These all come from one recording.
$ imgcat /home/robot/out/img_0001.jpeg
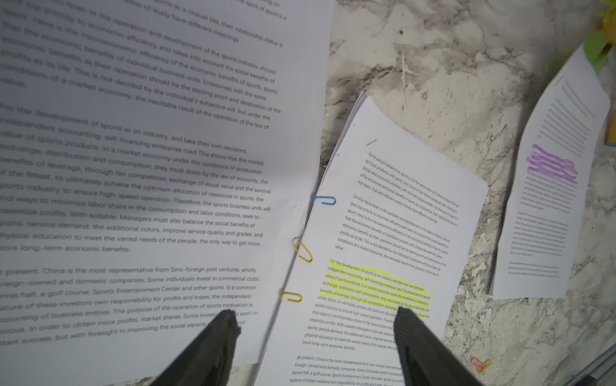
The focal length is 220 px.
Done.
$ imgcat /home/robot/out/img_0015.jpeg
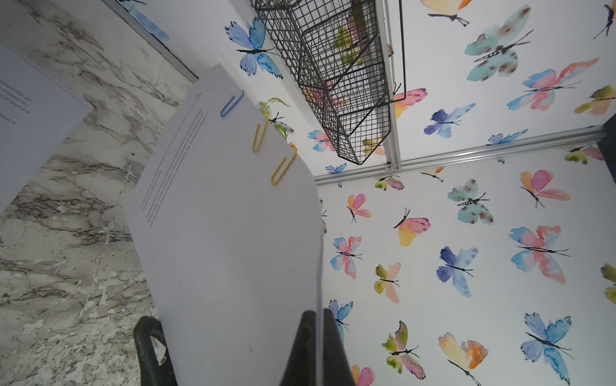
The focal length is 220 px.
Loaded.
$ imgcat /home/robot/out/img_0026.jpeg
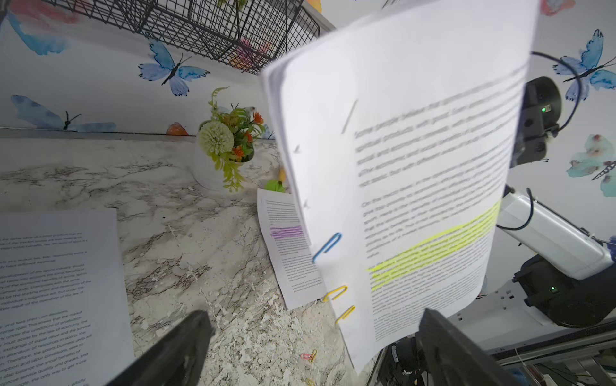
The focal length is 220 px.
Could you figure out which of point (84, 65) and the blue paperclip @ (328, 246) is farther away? point (84, 65)
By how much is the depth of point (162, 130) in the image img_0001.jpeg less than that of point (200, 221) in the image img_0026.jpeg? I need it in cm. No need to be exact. 33
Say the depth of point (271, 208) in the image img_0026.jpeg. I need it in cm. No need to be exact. 62
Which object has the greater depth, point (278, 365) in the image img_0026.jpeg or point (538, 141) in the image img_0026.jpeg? point (278, 365) in the image img_0026.jpeg
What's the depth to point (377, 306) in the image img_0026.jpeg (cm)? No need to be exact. 17
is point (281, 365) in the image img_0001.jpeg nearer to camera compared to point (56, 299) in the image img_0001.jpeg nope
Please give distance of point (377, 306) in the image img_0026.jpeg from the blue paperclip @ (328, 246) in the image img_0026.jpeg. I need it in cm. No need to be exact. 9
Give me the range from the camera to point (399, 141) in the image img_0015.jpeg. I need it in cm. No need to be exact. 73
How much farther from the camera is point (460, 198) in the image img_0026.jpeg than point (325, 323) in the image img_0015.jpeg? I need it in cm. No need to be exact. 6
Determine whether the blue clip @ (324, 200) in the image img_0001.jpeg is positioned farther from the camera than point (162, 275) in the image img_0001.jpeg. yep
